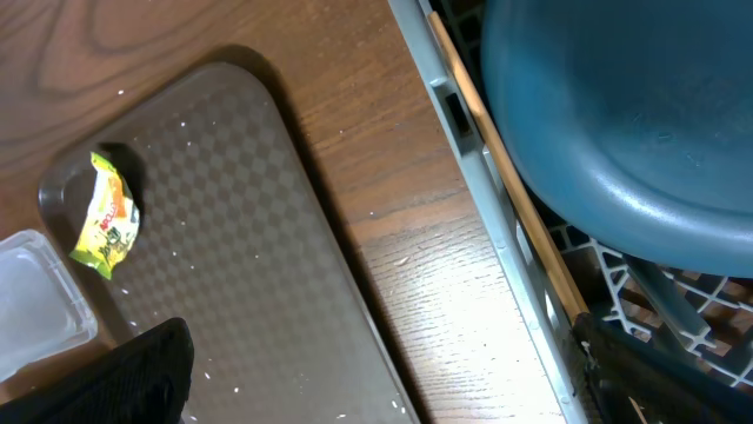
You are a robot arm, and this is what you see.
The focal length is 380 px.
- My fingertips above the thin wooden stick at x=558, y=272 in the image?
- no
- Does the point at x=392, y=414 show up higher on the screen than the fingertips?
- no
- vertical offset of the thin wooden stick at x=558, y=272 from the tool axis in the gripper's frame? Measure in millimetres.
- down by 37 millimetres
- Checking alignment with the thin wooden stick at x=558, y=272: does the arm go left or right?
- right
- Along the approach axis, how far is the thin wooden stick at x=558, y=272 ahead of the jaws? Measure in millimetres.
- 89 millimetres
